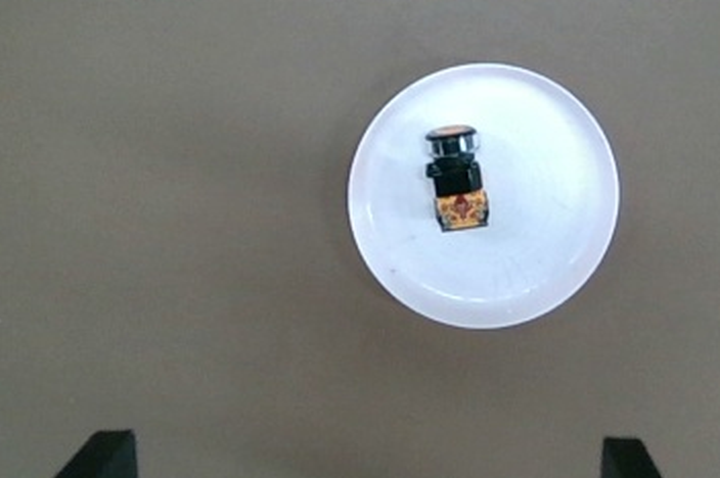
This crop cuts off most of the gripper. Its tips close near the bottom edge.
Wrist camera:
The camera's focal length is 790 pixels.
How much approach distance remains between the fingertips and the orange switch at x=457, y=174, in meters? 0.364
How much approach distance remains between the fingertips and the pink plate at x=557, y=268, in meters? 0.391
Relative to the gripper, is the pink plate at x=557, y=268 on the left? No.
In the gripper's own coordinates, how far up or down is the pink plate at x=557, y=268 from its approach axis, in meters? down 0.057
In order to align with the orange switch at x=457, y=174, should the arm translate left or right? right
